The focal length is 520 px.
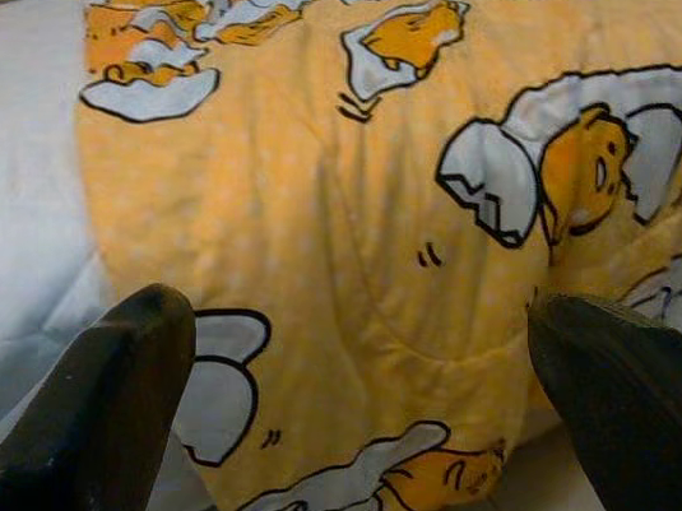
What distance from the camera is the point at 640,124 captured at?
1.583ft

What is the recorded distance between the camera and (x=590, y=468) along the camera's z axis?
85 mm

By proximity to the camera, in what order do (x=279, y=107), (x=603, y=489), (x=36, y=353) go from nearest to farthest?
(x=603, y=489) → (x=36, y=353) → (x=279, y=107)

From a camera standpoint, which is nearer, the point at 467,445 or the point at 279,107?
the point at 279,107

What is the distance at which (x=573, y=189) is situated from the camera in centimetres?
45.1

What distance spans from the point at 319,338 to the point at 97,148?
0.807ft

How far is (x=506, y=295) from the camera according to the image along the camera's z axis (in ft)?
1.51

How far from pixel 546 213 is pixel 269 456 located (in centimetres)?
32.1

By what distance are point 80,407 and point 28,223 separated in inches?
15.52

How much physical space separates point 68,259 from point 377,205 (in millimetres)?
236

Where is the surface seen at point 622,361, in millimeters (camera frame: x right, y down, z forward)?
(40, 15, 74)

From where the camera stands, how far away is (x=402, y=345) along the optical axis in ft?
1.49

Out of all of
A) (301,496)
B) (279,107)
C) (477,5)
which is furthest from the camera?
(477,5)

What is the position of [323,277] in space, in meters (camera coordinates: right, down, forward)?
(-0.014, 0.017, 0.399)

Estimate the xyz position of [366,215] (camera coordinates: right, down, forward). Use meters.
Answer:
(0.020, -0.030, 0.407)

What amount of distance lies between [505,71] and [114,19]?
627 millimetres

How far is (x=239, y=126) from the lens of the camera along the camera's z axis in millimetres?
421

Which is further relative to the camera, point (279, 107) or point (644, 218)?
point (644, 218)

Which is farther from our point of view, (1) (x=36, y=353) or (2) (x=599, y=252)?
(2) (x=599, y=252)

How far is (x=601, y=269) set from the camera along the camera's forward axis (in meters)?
0.49

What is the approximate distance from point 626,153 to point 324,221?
11.57 inches

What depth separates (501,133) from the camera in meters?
0.43

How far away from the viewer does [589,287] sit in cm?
50.0
